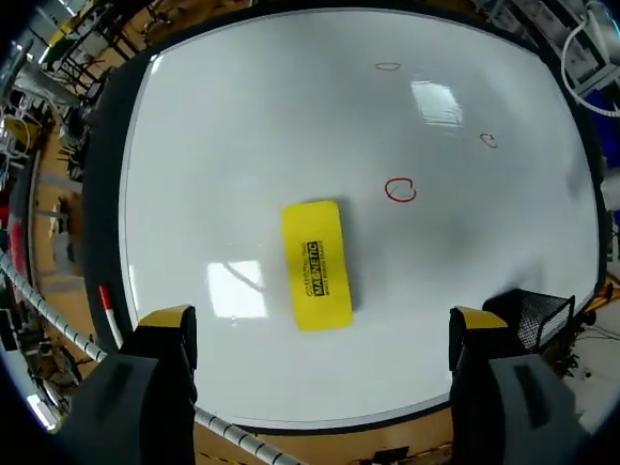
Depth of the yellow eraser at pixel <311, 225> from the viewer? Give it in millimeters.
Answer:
180 millimeters.
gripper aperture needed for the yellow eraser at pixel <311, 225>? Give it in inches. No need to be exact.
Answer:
2 inches.
